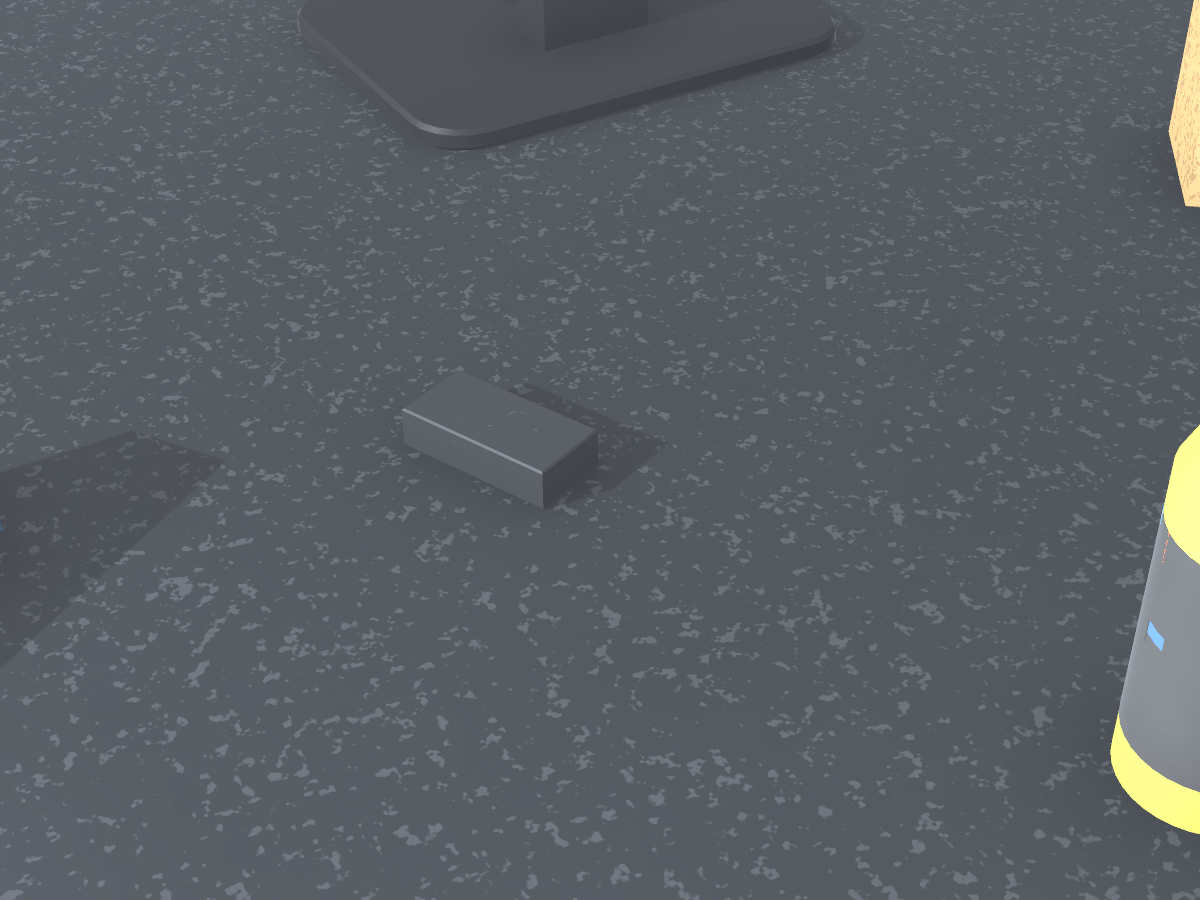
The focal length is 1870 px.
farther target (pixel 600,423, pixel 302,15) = pixel 302,15
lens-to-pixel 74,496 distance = 0.610 m
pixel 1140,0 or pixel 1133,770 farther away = pixel 1140,0
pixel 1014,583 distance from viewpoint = 0.572 m
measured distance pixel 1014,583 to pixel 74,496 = 0.302 m
